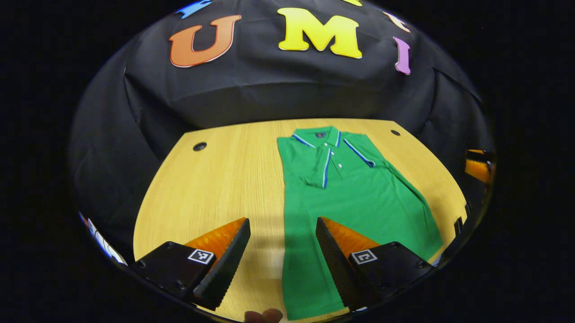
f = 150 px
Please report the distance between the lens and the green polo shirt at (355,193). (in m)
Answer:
about 0.272 m
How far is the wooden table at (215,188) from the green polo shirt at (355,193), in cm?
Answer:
about 30.2 cm
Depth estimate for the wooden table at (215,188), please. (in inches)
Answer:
about 11.4 in
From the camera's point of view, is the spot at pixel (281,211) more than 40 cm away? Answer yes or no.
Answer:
no
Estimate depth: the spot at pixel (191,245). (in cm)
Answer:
about 7.4 cm
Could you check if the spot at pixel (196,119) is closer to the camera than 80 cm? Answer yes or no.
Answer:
yes
